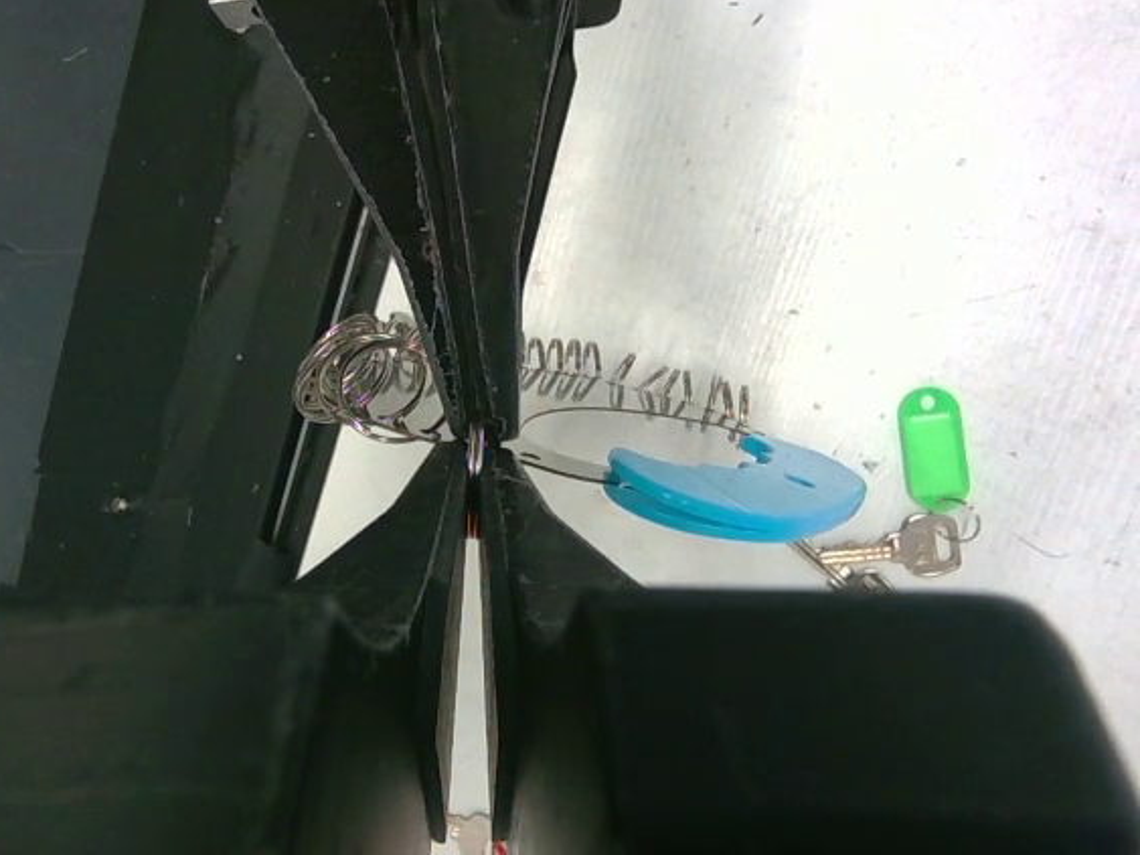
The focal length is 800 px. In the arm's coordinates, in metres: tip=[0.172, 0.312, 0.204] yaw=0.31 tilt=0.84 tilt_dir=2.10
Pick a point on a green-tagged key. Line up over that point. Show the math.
Green-tagged key: pixel (930, 424)
Spot straight below the gripper: (587, 385)
Offset right in the image: about 0.136 m
Offset up in the image: about -0.011 m
Image right, in the arm's axes = (cos(yaw), sin(yaw)) = (cos(0.31), sin(0.31)) = (0.952, 0.305)
Image up, in the arm's axes = (-sin(yaw), cos(yaw)) = (-0.305, 0.952)
Move = offset right * image right + offset up * image up = 0.136 * (0.952, 0.305) + (-0.011) * (-0.305, 0.952) = (0.133, 0.031) m
New position = tip + move = (0.172, 0.312) + (0.133, 0.031) = (0.305, 0.343) m
Length of the move = sqrt(0.133^2 + 0.031^2) = 0.137 m
Lined up to begin with (within 0.02 m)? 0.137 >= 0.02, so no
